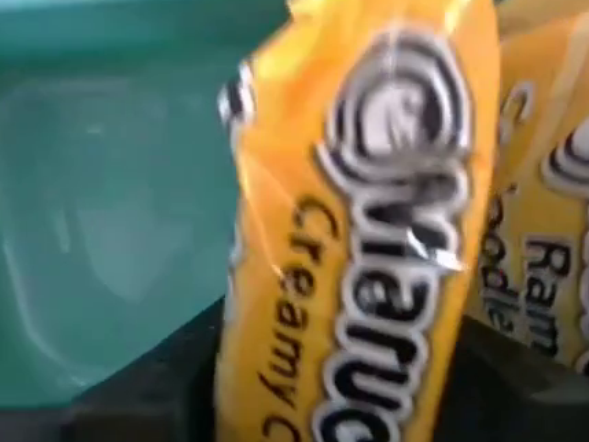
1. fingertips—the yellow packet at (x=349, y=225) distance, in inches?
2
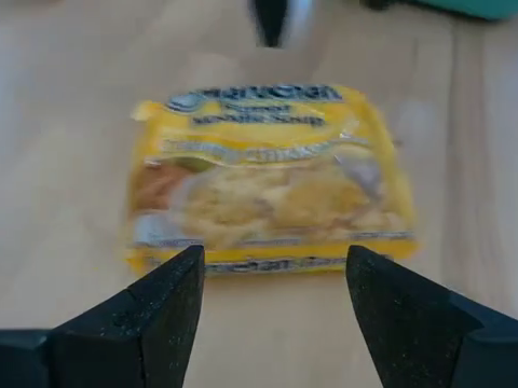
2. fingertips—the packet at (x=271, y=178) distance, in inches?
2
